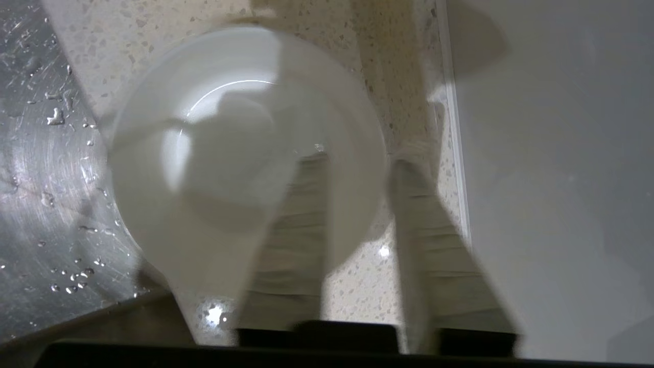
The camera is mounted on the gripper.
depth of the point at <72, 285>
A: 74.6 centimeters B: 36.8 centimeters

B

